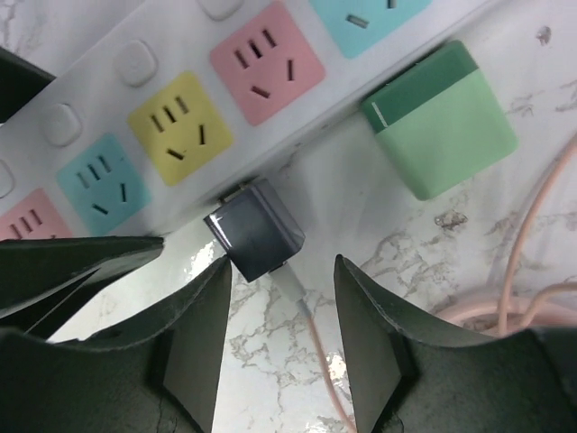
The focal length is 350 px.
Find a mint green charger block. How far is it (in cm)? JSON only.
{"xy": [437, 119], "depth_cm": 12.1}
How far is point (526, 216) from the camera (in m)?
0.152
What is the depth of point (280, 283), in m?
0.167
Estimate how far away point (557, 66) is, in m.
0.144
